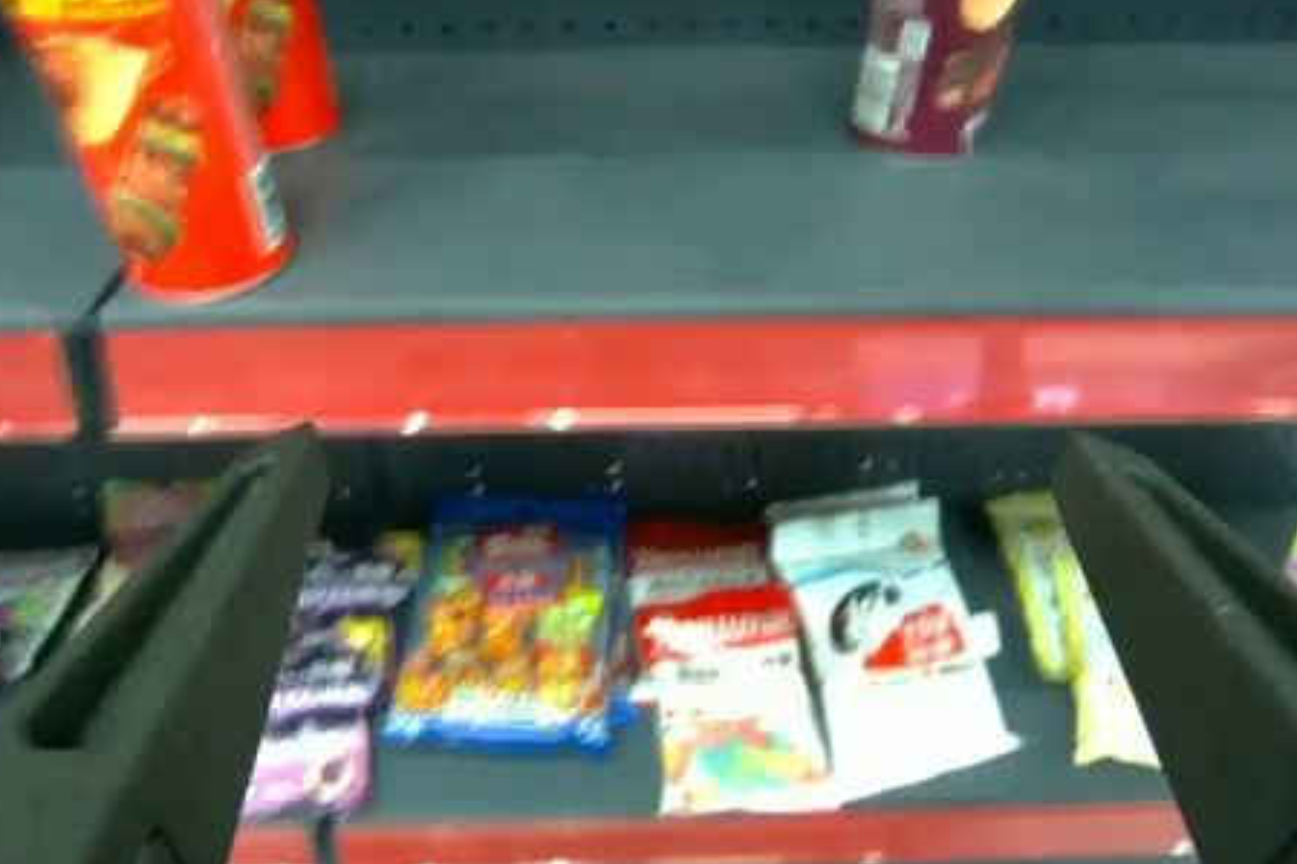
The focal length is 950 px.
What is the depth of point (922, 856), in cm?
68.8
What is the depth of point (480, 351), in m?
0.365
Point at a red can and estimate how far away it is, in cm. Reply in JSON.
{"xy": [122, 27], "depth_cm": 30.5}
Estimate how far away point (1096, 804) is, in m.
0.669
